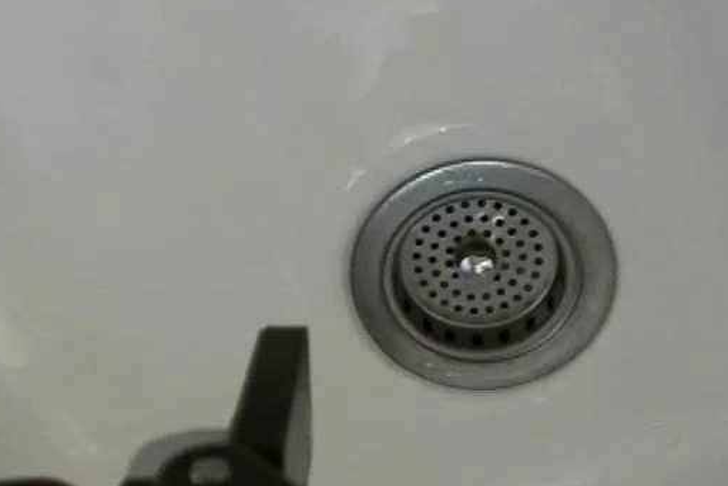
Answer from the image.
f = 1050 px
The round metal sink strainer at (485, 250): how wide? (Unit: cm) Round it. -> 11 centimeters
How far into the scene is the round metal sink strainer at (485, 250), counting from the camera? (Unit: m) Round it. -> 0.45 meters
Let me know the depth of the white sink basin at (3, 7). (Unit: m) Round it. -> 0.40 meters
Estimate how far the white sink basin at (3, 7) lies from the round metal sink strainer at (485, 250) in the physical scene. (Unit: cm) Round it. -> 21 centimeters
